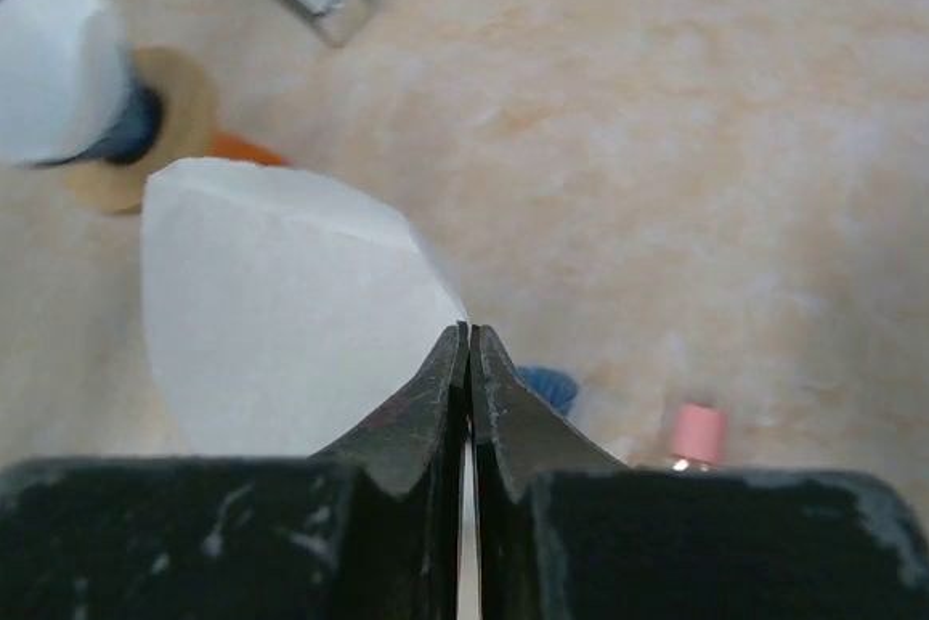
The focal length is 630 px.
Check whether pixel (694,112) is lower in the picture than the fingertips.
No.
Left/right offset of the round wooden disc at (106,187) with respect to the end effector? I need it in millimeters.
237 mm left.
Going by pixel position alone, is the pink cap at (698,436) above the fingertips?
No.
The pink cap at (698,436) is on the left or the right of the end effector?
Right.
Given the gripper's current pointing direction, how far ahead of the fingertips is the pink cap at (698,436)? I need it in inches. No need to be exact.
3 in.
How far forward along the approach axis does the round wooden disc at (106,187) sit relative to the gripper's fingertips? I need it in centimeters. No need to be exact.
21 cm.
